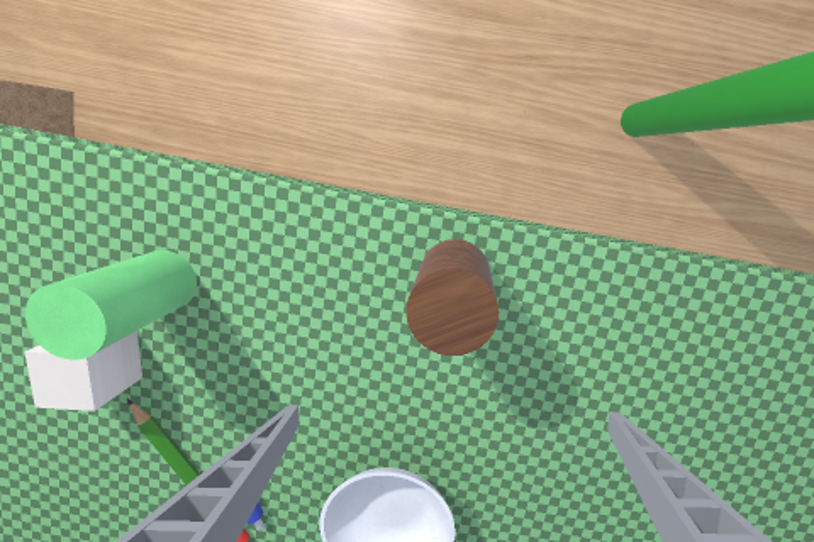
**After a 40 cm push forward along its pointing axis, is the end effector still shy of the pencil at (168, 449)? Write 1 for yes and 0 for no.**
0

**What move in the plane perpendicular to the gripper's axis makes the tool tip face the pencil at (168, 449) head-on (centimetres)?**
left 21.8, down 15.0

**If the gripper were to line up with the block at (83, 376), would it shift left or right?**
left

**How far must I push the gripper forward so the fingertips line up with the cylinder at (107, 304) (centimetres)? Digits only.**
10.6

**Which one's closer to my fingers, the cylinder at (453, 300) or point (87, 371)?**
cylinder at (453, 300)

